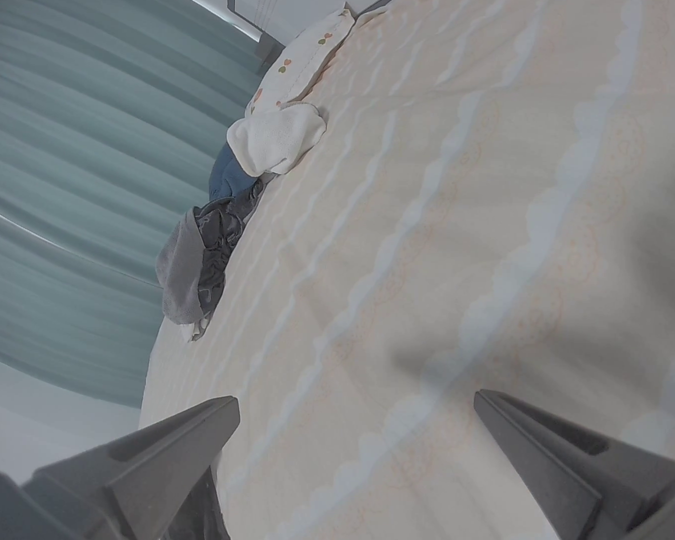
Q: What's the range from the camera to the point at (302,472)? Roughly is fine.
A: ~15 centimetres.
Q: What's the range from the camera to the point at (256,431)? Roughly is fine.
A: ~21 centimetres.
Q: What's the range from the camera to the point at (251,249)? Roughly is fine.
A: ~41 centimetres.
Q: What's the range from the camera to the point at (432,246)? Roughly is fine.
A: ~14 centimetres.
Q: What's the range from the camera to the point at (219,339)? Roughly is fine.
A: ~38 centimetres.
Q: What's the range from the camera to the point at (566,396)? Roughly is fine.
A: ~6 centimetres.
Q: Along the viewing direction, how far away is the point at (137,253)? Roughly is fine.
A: ~149 centimetres.
